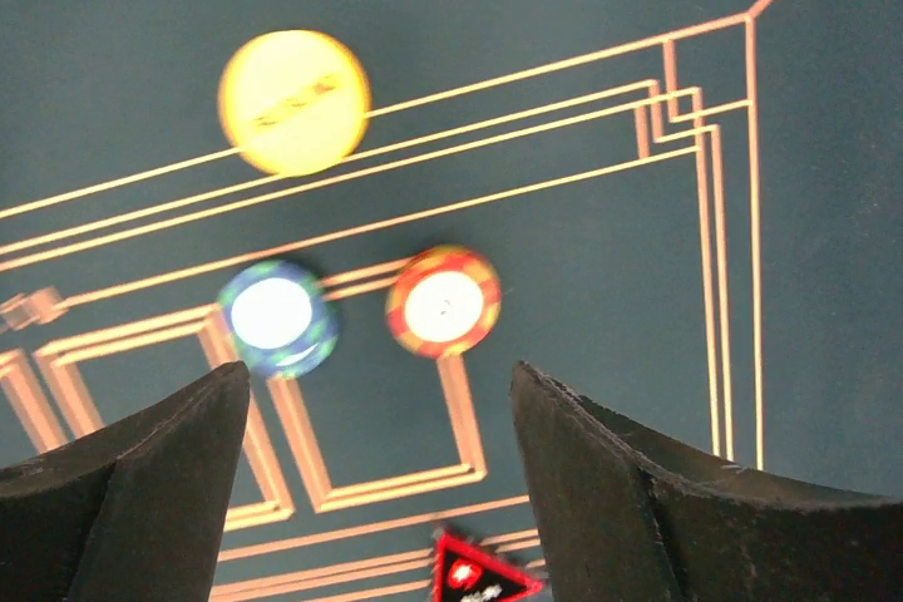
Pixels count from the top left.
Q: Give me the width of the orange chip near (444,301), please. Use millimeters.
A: Looks like 41 millimeters.
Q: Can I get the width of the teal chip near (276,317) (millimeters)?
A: 41 millimeters or so.
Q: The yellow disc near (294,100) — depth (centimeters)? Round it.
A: Roughly 19 centimeters from the viewpoint.
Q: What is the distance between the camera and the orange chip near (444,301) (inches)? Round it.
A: Approximately 8 inches.
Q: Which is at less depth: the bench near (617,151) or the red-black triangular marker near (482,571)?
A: Pretty sure it's the bench.
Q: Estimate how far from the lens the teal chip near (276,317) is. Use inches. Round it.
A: I'd say 8 inches.
